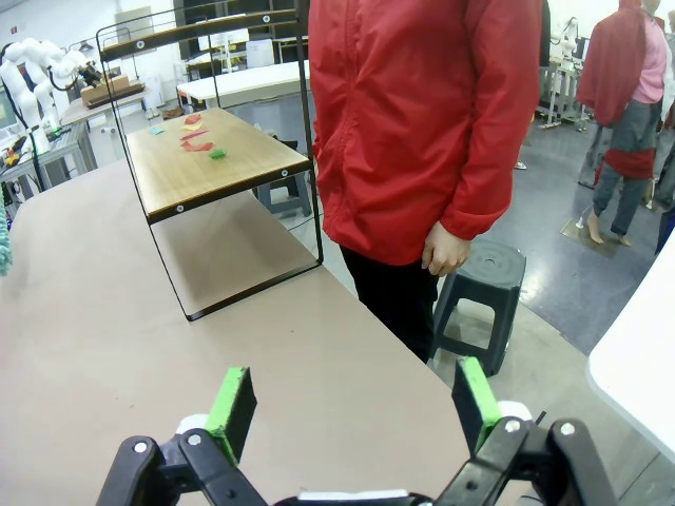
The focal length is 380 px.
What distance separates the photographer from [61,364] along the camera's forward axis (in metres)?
0.406

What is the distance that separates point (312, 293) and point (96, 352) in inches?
12.19

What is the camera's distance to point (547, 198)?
2399 millimetres

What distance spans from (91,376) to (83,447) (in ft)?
0.339

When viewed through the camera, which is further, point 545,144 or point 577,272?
point 545,144

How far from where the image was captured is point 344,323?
1.507 ft

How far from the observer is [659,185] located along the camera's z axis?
2.404m

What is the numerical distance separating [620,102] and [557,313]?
1.168 m

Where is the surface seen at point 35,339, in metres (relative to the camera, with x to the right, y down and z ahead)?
(-0.461, 0.119, 0.438)

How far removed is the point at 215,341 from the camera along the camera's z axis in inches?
17.42

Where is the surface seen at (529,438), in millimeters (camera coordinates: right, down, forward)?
(54, 49, 89)

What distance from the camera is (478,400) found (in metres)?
0.104

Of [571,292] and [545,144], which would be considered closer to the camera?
[571,292]

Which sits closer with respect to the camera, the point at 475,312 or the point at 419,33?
the point at 419,33

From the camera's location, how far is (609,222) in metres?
2.116

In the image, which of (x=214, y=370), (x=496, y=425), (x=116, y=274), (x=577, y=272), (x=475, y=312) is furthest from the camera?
(x=577, y=272)

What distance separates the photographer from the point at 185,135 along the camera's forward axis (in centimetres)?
58.4

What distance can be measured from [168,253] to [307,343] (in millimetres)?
315

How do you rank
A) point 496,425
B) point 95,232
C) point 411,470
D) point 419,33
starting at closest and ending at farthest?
point 496,425
point 411,470
point 419,33
point 95,232

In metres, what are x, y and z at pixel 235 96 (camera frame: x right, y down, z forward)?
(-0.479, -0.780, 1.626)

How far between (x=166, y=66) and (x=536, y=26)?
5.901 meters

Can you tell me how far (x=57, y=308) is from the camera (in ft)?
1.619

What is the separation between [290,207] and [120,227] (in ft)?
5.532
